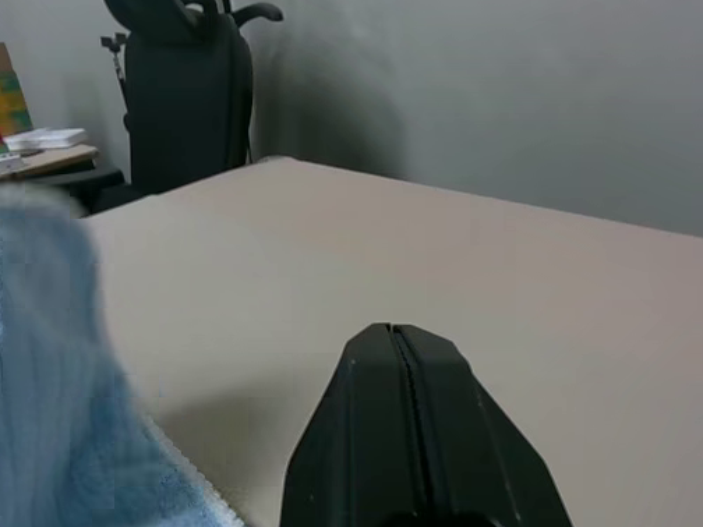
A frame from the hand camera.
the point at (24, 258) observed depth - 19 cm
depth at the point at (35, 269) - 19 cm
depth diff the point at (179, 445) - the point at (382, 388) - 21 cm
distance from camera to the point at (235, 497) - 25 cm
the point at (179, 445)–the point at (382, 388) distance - 25 cm
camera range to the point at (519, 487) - 6 cm
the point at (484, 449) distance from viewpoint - 6 cm
